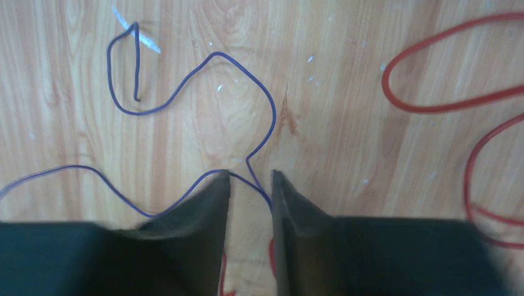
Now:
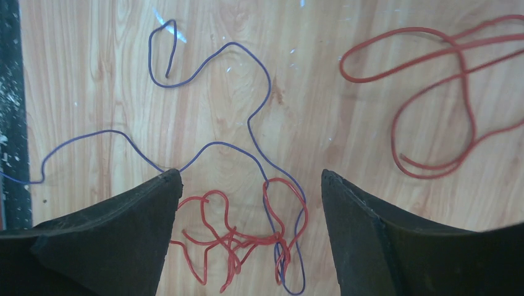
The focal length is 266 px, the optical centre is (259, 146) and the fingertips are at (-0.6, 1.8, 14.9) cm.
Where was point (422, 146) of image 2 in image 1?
[510, 192]
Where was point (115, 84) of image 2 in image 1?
[76, 110]
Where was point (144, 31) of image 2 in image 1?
[105, 39]
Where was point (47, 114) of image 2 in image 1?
[0, 148]
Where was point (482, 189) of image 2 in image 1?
out of view
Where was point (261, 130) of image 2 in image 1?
[268, 168]
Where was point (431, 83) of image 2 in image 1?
out of view
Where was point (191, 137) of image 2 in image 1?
[175, 176]
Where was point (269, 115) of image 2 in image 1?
[278, 148]
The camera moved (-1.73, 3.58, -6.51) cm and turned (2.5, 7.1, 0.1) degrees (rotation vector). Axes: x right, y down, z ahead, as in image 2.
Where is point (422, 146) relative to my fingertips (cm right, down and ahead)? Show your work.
In image 1: (510, 192)
Lens distortion: small
Corrected for the turn = (510, 192) rotated by (-2.5, -7.1, -0.1) degrees = (456, 199)
Shift in y = 199 - 146 = 53 px
Pixels from centre = 199 - 146 = 53 px
Depth = (focal length * move down - pixels from centre * move ahead) / shift = (266 * 3.58 - 53 * (-6.51)) / 53 = (952.28 - (-345.03)) / 53 = 1297.31 / 53 = 24.5 cm
Right of the camera ~ 15.2 cm
Down from the camera ~ 0.0 cm
Offset = (right, down, depth) - fingertips = (15.2, 0.0, 24.5) - (-0.6, 1.8, 14.9) = (15.8, -1.8, 9.6) cm
Would closing now pinch that exact spot? no
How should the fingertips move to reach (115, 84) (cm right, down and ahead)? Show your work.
In image 1: (76, 110)
Lens distortion: small
Corrected for the turn = (76, 110) rotated by (-2.5, -7.1, -0.1) degrees = (24, 119)
Shift in x = 24 - 115 = -91 px
Pixels from centre = 24 - 259 = -235 px
Depth = (focal length * move right - pixels from centre * move ahead) / shift = (266 * (-1.73) - (-235) * (-6.51)) / (-91) = (-460.18 - 1529.85) / (-91) = -1990.03 / (-91) = 21.9 cm
Right of the camera = (x - centre x) * depth / focal length = (115 - 259) * 21.9 / 266 = -11.9 cm
Down from the camera = (y - centre y) * depth / focal length = (84 - 146) * 21.9 / 266 = -5.1 cm
Offset = (right, down, depth) - fingertips = (-11.9, -5.1, 21.9) - (-0.6, 1.8, 14.9) = (-11.3, -6.9, 7.0) cm
Would closing now pinch that exact spot? no
